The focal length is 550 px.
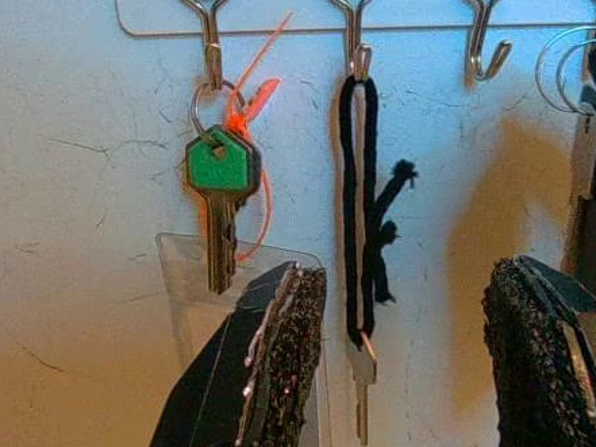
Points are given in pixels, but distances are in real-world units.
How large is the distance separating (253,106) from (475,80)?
57 mm

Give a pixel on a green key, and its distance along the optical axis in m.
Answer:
(222, 178), 0.130 m

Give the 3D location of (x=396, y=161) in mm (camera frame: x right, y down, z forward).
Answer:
(26, -17, 145)

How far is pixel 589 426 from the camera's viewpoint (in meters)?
0.065

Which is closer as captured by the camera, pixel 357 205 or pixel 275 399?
pixel 275 399

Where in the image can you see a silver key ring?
(566, 64)

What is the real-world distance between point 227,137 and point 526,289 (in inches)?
2.86

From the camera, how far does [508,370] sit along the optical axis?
0.291 feet

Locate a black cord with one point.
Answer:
(361, 215)

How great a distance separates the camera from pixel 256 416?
72 mm

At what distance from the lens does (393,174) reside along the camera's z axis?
5.77 inches

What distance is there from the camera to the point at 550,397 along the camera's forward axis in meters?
0.072

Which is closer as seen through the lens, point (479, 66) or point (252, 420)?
point (252, 420)

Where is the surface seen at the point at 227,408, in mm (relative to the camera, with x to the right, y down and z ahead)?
(-9, 24, 72)

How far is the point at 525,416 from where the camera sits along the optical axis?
0.081 metres

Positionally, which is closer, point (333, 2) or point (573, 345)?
point (573, 345)

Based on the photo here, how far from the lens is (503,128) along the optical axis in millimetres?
143

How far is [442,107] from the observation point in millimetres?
140

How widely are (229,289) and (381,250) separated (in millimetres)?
44
